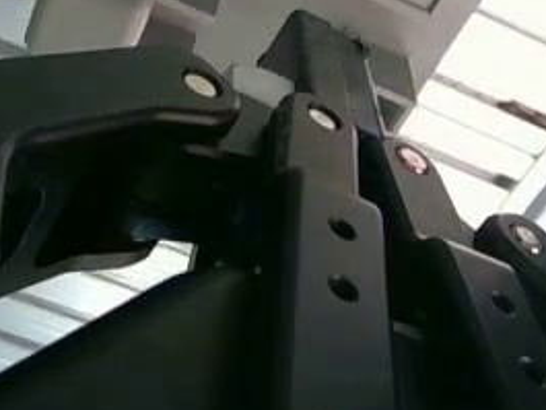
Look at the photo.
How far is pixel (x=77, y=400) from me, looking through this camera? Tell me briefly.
Measured from the camera, pixel (x=77, y=400) is 7.1 cm away.
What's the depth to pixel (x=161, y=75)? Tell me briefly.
Along the camera's viewing axis, pixel (x=161, y=75) is 11.4 cm out.
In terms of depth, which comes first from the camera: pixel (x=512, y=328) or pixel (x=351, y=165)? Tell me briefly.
Comparing how far pixel (x=512, y=328) and pixel (x=351, y=165) are from the camera, the nearer is pixel (x=512, y=328).
